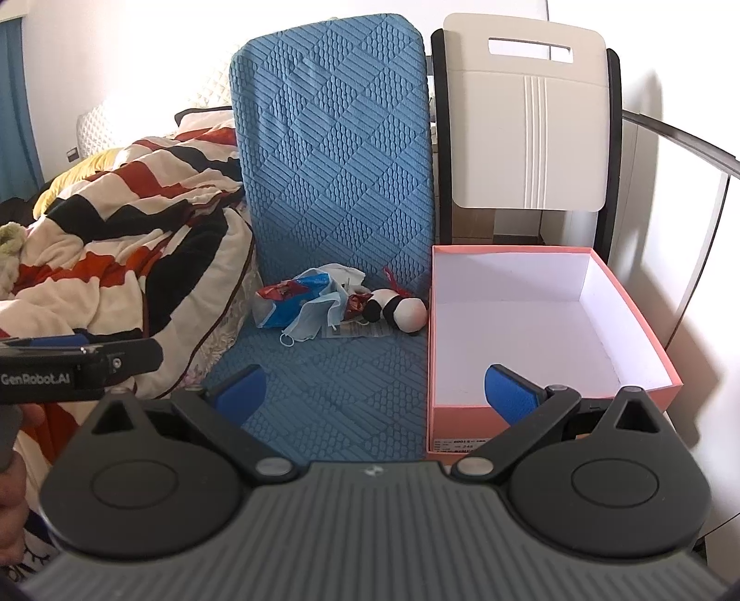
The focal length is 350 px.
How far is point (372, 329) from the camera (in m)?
0.578
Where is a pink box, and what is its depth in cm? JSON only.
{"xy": [548, 314], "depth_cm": 57.0}
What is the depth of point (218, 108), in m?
1.151
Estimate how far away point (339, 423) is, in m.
0.431
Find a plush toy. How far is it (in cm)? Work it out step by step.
Position in the image: (404, 314)
Endpoints: (391, 327), (401, 295)
Apparent size = sqrt((401 - 391)^2 + (327 - 295)^2) = 34 px
True size ≈ 5.4 cm
Distance from the camera = focal length * true size / apparent size = 350 * 5.4 / 34 = 55.6 cm
